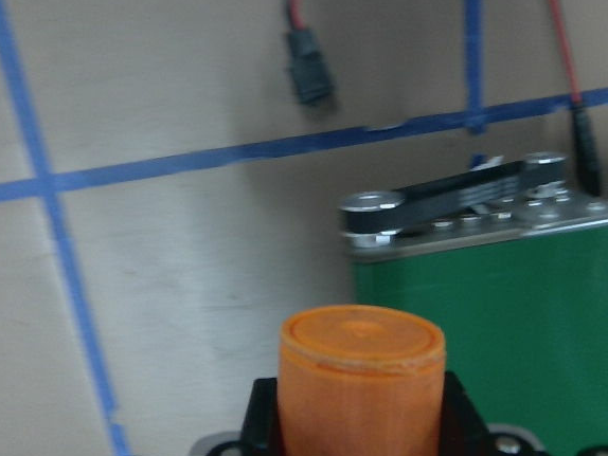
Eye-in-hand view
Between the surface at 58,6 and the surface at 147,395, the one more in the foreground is the surface at 58,6.
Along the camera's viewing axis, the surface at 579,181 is 300 mm out.
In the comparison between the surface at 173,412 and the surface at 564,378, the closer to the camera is the surface at 564,378.
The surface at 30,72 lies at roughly 249 mm from the camera.
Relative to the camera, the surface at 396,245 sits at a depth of 224 mm.
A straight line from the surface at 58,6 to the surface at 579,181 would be 308 mm long.
